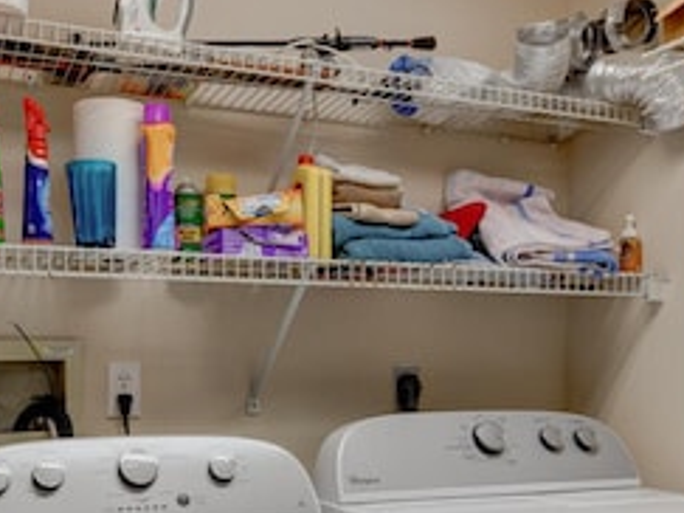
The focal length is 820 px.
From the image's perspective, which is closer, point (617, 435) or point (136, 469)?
point (136, 469)

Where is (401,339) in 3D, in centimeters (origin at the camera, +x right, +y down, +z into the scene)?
(14, 22, 217)

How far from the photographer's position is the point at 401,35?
2286 mm

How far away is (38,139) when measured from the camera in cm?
158

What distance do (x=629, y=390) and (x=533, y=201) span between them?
1.80 feet

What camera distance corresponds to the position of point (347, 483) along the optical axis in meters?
1.72

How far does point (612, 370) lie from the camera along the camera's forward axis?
2.28m

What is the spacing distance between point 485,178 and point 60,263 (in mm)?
1143

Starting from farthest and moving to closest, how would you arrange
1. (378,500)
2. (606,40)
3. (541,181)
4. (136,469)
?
1. (541,181)
2. (606,40)
3. (378,500)
4. (136,469)

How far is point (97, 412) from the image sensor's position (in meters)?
1.76

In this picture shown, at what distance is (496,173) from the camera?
2.38 m

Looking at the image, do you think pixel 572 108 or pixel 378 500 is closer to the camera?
pixel 378 500

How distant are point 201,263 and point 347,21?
88cm

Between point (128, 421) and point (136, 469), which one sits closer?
point (136, 469)

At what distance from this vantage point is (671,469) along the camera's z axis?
6.85ft

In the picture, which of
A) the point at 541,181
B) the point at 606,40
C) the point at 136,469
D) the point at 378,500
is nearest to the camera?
the point at 136,469

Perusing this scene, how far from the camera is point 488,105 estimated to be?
2.00 meters

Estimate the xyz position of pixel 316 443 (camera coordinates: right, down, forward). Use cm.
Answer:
(-7, 47, 201)

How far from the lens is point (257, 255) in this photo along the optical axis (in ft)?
5.42

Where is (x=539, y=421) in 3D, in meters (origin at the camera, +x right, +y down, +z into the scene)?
(0.46, 0.41, 2.03)

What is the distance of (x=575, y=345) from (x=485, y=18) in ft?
3.07

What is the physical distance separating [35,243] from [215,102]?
0.61 meters

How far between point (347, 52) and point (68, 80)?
633 millimetres
